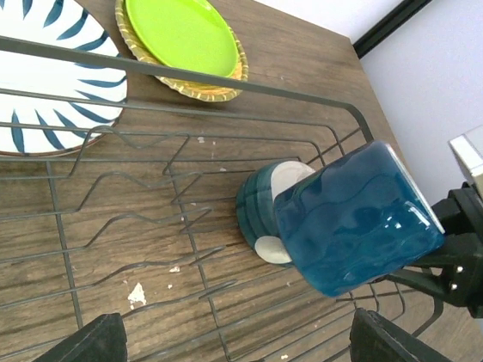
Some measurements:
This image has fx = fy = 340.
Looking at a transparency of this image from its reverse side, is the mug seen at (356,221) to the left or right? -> left
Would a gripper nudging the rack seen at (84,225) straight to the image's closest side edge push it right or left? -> left
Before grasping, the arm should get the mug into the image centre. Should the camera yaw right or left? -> right
